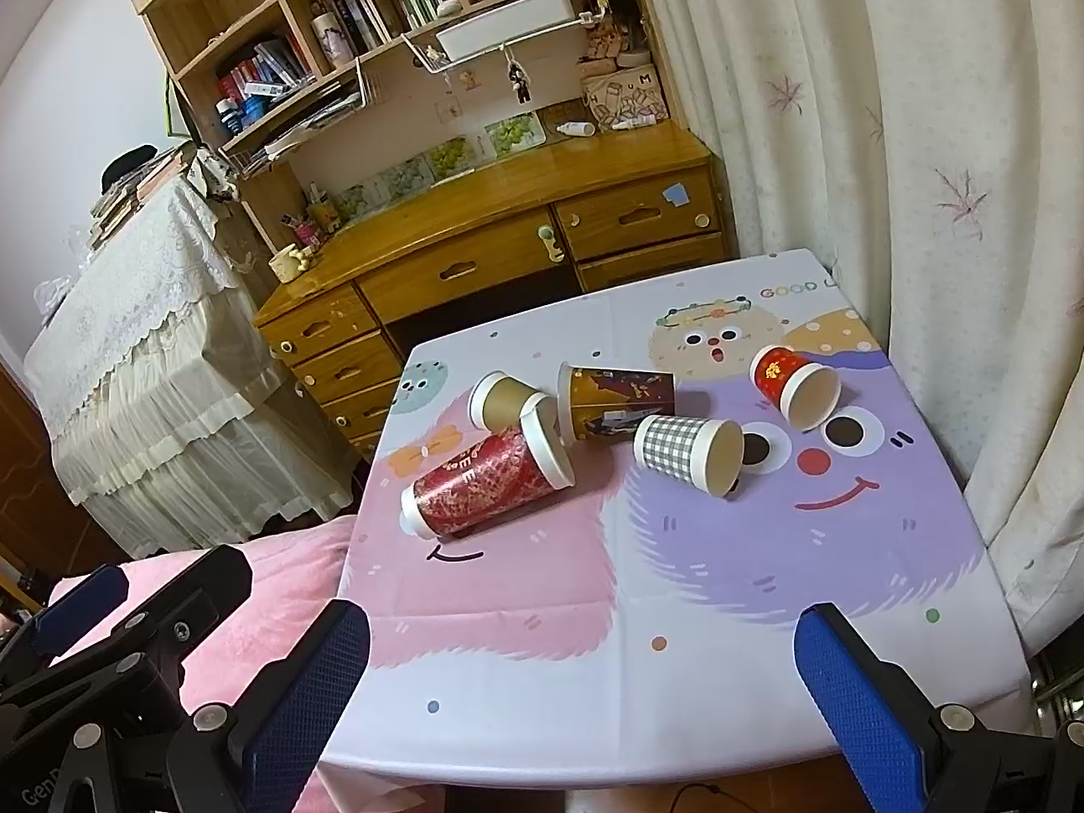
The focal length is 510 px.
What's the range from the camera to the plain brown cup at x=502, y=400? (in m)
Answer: ~0.679 m.
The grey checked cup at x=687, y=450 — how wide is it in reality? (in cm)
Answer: ~7.1 cm.
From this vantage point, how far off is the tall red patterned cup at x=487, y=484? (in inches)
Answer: ~23.1 in.
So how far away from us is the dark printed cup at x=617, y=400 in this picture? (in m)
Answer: ~0.629 m.
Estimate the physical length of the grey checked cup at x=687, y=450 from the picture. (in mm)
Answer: ~125 mm.
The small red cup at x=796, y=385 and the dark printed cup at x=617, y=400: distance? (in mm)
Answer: ~218 mm.
